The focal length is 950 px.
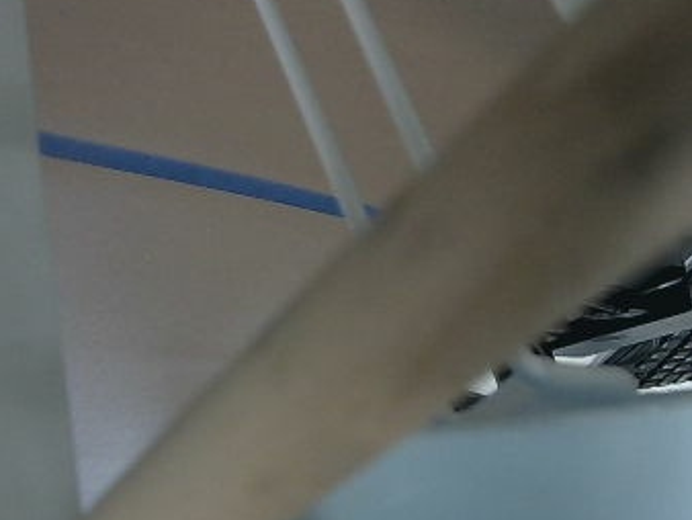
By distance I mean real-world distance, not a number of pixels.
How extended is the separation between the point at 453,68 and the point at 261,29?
0.217 feet

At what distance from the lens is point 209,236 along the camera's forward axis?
13.76 inches

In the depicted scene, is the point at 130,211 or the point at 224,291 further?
the point at 224,291

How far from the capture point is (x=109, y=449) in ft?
1.597

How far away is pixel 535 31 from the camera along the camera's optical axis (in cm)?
29.6

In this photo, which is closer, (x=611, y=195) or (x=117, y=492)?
(x=611, y=195)

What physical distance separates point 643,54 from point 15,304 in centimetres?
12.0

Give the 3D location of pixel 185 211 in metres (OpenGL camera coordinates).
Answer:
(-0.055, 0.017, -0.335)

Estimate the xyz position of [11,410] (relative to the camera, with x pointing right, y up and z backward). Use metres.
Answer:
(-0.047, -0.021, -0.137)

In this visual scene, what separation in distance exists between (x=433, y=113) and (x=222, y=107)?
0.234 feet

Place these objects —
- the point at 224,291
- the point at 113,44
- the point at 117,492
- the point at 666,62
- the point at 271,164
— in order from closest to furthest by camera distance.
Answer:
the point at 666,62 < the point at 117,492 < the point at 113,44 < the point at 271,164 < the point at 224,291

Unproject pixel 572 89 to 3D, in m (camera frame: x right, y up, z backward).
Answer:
(0.012, 0.009, -0.051)

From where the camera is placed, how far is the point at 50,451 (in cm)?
13.7

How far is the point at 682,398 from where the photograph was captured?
107mm

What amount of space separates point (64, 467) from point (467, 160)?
0.329ft

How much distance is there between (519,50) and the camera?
0.301 metres

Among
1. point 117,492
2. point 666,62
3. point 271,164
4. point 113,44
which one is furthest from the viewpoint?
point 271,164

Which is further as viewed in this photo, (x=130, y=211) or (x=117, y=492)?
(x=130, y=211)

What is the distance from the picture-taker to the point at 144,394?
1.454ft

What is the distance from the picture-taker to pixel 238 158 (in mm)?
317

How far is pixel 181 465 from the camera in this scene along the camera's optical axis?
7.7cm

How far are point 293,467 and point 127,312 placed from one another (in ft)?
1.054

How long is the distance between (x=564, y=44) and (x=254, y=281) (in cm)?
33.3
